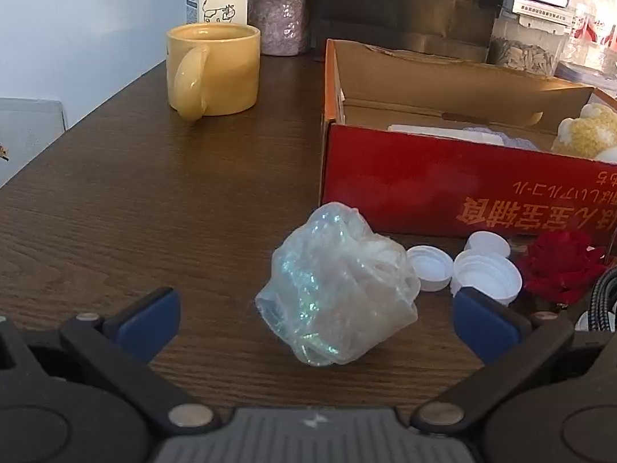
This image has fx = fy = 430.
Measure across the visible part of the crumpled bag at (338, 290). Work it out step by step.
True size ≈ 6.0 cm
Endpoints: (284, 342), (392, 240)
Size in pixels = √((392 - 284)² + (342 - 240)²) = 149 px
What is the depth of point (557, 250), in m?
0.210
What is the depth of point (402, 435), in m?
0.054
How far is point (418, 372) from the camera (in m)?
0.181
